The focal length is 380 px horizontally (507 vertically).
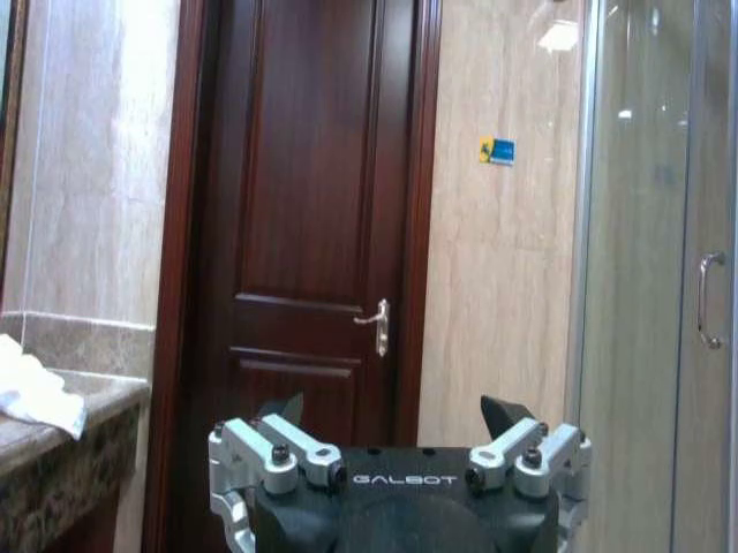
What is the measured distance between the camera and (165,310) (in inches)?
45.19

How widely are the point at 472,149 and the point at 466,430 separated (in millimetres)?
707

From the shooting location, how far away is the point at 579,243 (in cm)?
128.0

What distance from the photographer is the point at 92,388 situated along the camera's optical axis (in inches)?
40.57

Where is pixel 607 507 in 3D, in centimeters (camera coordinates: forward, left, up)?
(116.0, -72.7, -52.3)

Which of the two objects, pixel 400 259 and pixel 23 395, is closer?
pixel 23 395

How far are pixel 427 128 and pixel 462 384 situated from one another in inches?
25.38

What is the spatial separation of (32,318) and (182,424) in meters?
0.483

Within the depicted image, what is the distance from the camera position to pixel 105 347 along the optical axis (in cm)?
112.9

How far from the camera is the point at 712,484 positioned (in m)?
0.820

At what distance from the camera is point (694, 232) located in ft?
2.877

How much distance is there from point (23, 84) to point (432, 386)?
4.620 feet

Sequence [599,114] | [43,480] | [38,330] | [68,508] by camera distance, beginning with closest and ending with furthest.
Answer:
[43,480] → [68,508] → [38,330] → [599,114]

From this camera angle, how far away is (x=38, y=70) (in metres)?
1.138

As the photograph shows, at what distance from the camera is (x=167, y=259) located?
1.151 metres

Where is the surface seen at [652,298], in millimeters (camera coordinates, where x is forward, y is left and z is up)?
(1022, -764, -34)

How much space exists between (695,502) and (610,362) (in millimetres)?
456

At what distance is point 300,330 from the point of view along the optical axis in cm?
130.3

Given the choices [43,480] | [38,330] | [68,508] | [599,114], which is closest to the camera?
[43,480]

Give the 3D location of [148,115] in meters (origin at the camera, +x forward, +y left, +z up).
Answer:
(1.178, 0.702, 0.392)

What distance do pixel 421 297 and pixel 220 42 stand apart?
3.129 ft

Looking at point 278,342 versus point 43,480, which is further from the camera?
point 278,342

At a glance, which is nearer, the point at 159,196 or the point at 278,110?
the point at 159,196
